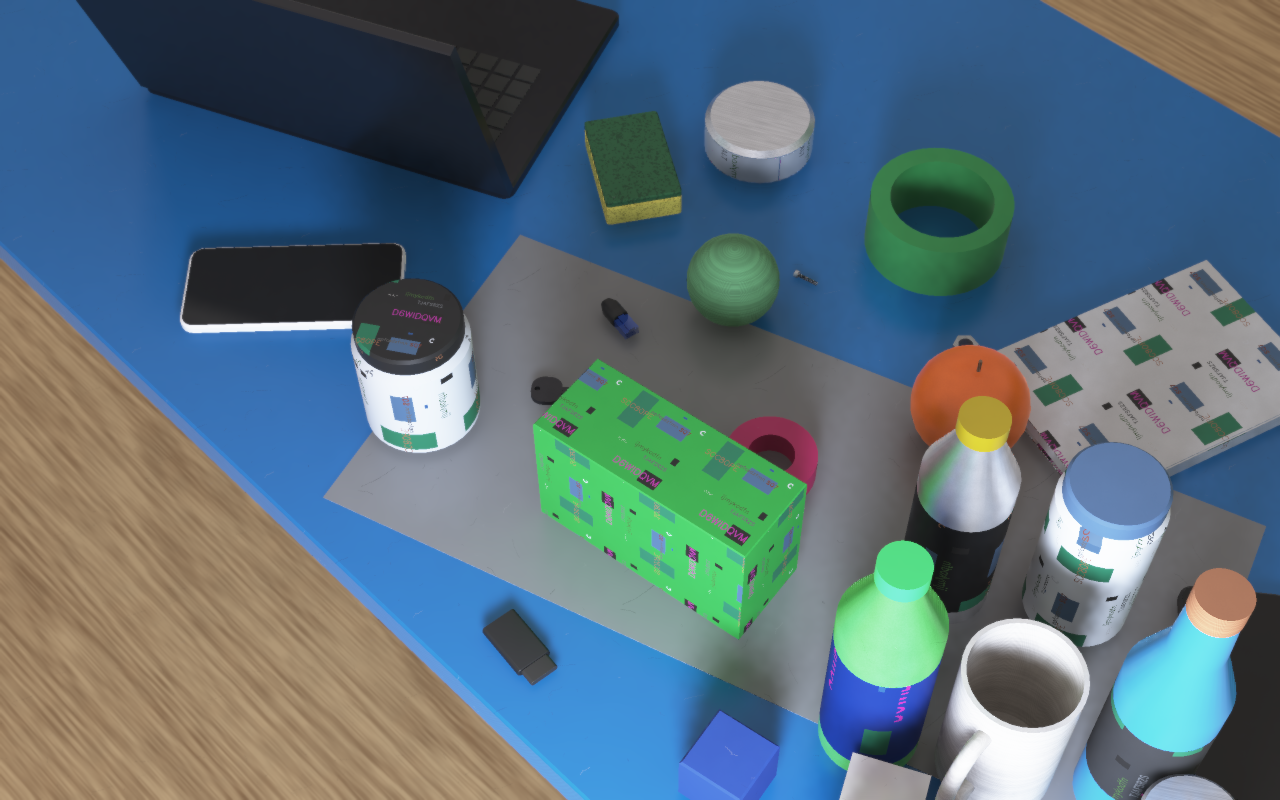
distance from camera to the ball seen at [733, 279]? (Unit: centimetres) Number only.
119
Find the distance between the phone seen at [284, 286] and the camera. (Unit: centimetres) Number only.
126
Distance from the laptop seen at [375, 73] to the block seen at [728, 762]? (Unit: centimetres) Number only.
54
Where along the depth axis is the laptop seen at [375, 73], counting from the camera? (Unit: centimetres) Number only.
120
